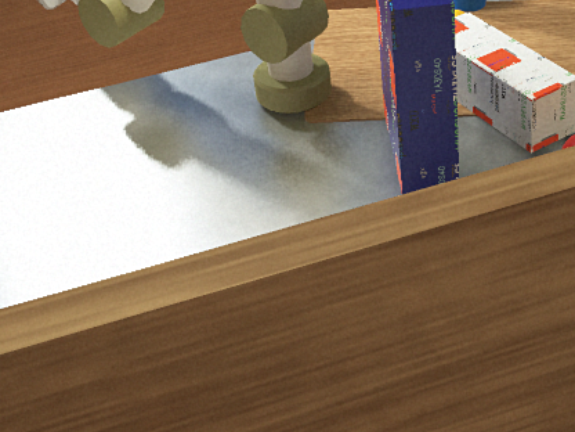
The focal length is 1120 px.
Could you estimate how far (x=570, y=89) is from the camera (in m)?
1.193

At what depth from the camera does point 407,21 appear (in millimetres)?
1053

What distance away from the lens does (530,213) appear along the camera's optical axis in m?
0.357

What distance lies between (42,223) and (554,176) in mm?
927

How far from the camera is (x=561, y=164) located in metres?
0.366

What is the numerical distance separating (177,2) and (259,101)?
164.4 cm

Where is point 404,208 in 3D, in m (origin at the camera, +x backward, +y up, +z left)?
(-0.358, 0.002, -0.038)

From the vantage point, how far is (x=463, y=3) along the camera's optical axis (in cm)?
146.7

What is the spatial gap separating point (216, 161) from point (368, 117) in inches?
7.35

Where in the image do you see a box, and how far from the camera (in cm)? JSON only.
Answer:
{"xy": [418, 60], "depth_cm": 108.0}

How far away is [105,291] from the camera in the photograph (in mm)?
343

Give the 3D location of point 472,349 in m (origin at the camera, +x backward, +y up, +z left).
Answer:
(-0.387, -0.046, -0.064)

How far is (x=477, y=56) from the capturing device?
125.0cm

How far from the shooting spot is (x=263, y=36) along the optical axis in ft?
4.198
